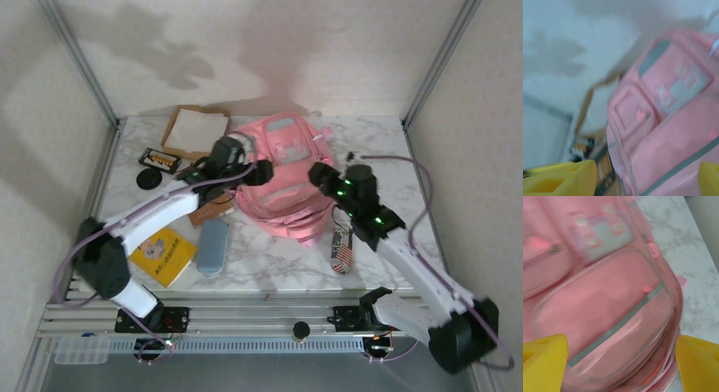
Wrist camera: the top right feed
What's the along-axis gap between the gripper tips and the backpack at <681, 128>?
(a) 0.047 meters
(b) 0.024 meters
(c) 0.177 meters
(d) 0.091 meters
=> (c)
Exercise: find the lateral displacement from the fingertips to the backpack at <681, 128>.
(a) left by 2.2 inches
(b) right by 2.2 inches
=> (b)
